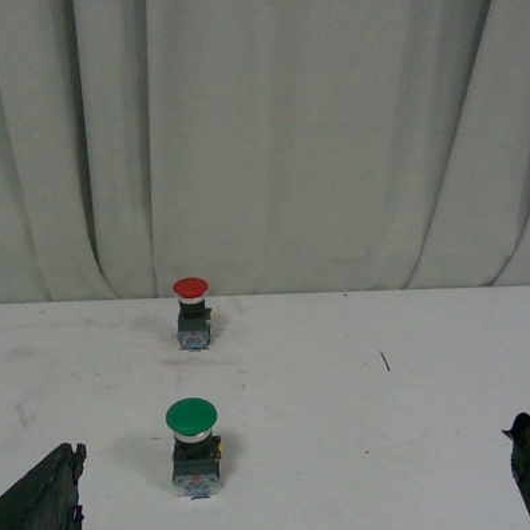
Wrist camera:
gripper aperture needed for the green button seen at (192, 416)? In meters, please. About 0.037 m
